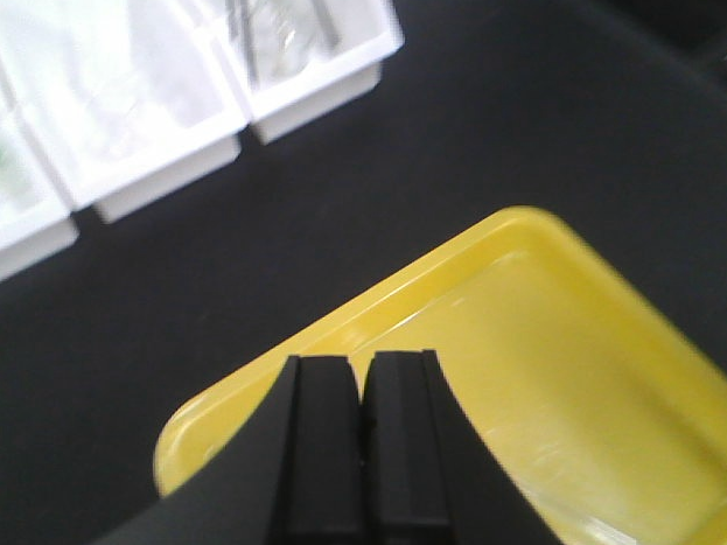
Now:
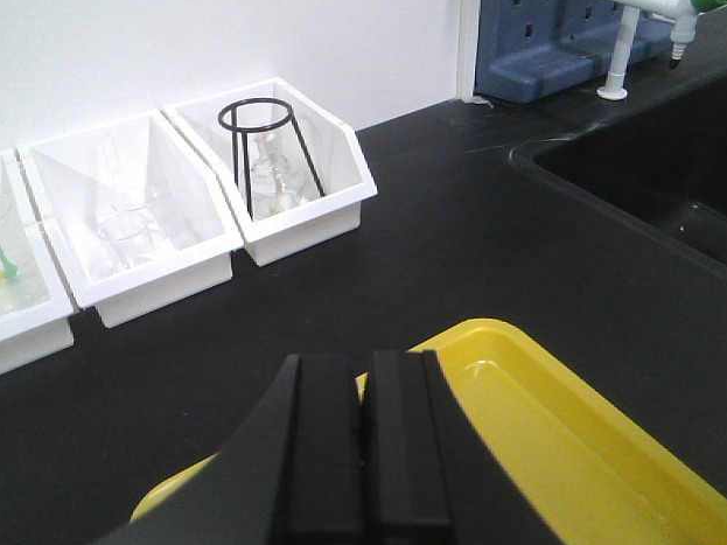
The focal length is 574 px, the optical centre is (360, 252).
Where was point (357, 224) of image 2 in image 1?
[376, 82]
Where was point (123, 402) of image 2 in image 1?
[138, 304]
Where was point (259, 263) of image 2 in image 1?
[266, 140]
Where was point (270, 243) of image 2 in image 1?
[276, 117]
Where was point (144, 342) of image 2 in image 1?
[151, 236]
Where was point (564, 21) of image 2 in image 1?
out of view
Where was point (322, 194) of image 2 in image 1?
[333, 46]
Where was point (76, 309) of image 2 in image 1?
[70, 210]
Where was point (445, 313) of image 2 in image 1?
[474, 195]
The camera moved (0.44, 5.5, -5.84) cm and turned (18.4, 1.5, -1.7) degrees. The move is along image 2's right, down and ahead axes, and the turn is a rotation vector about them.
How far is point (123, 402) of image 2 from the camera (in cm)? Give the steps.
Match in image 1: (138, 304)
Lens distortion: small
Corrected for the turn = (138, 304) rotated by (-18.4, -1.5, 1.7) degrees = (96, 496)
Disparity in y = 496 − 402 = 94 px
Pixels from centre = 496 − 252 = 244 px
Depth = (focal length × move down − pixels from centre × move ahead) ÷ disparity = (574 × 5.5 − 244 × (-5.84)) ÷ 94 = (3157 − (-1424.96)) ÷ 94 = 4581.96 ÷ 94 = 48.7 cm
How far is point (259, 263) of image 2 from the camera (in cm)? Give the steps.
Match in image 1: (266, 140)
Lens distortion: small
Corrected for the turn = (266, 140) rotated by (-18.4, -1.5, 1.7) degrees = (252, 323)
Disparity in y = 323 − 263 = 60 px
Pixels from centre = 323 − 252 = 71 px
Depth = (focal length × move down − pixels from centre × move ahead) ÷ disparity = (574 × 5.5 − 71 × (-5.84)) ÷ 60 = (3157 − (-414.64)) ÷ 60 = 3571.64 ÷ 60 = 59.5 cm
